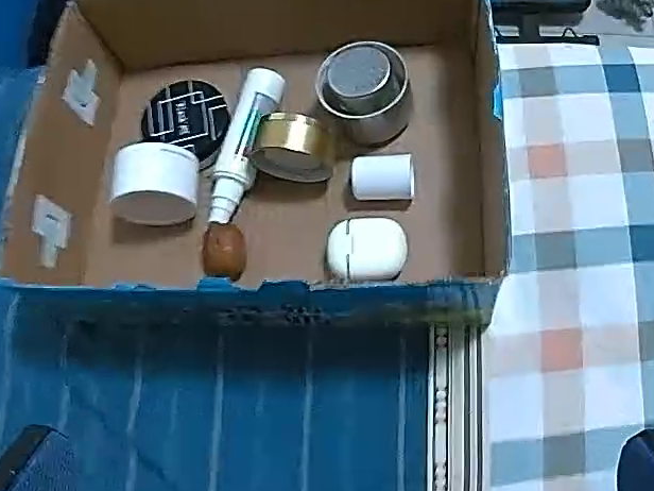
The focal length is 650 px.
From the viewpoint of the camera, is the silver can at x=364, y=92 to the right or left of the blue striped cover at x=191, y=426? Right
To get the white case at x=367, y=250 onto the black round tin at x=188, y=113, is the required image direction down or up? Up
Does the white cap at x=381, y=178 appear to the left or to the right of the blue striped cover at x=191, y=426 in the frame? Right
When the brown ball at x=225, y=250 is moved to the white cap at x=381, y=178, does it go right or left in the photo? Right
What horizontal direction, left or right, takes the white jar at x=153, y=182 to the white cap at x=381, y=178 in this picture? Right
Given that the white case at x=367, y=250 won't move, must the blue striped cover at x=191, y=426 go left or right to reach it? Right
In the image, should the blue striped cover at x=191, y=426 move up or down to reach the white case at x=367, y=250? Up
